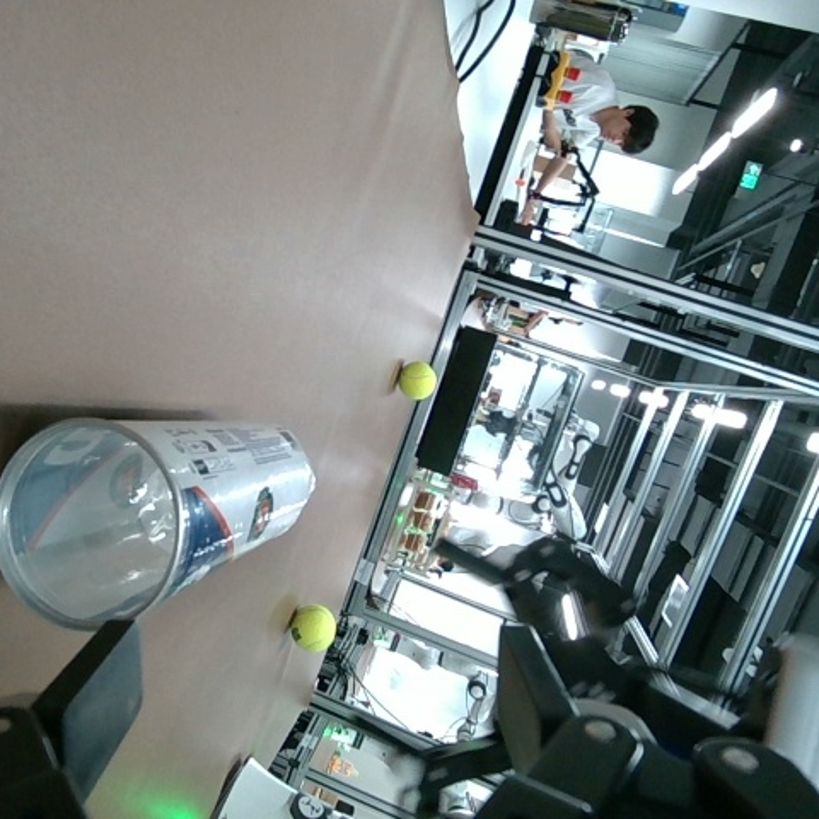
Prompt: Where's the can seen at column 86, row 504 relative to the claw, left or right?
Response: That's left.

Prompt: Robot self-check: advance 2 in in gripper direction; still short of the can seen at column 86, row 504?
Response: Yes

